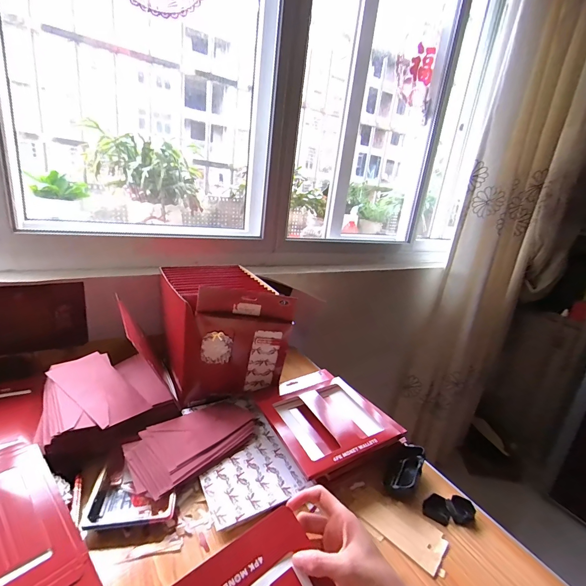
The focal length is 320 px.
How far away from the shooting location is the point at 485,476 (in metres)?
1.63

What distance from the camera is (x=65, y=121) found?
3.708 ft

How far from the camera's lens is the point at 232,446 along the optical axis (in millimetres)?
563

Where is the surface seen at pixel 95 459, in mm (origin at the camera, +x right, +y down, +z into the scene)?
(-313, 263, 511)

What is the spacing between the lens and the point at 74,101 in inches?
44.23

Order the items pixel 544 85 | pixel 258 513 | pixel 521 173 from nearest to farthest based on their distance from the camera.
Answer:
pixel 258 513 < pixel 544 85 < pixel 521 173

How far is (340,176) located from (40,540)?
3.609ft

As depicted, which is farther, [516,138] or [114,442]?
[516,138]

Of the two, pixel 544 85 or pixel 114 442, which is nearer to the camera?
pixel 114 442

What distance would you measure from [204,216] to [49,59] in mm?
696

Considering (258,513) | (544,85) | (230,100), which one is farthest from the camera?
(230,100)

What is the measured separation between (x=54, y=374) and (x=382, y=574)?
23.34 inches

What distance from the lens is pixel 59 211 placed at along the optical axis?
1.18m

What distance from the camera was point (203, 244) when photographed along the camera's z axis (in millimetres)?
940

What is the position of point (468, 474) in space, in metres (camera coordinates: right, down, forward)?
(0.871, 0.902, 1.603)

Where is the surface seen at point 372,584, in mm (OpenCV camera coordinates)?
(77, 282, 313)

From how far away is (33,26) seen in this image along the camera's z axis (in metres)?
0.99

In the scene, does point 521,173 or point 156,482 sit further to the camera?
point 521,173

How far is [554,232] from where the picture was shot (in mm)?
1421

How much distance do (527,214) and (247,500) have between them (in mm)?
1385

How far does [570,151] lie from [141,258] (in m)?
1.49

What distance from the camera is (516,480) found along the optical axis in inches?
64.13

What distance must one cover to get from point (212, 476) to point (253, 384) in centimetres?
20.7
